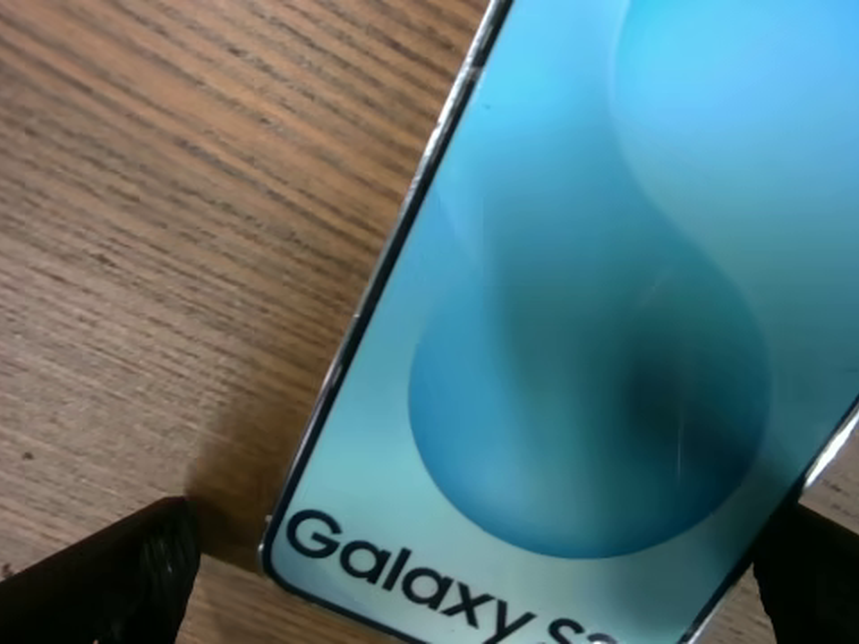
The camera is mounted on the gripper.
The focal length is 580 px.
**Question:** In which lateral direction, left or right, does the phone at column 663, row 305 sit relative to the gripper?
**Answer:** Confirmed: right.

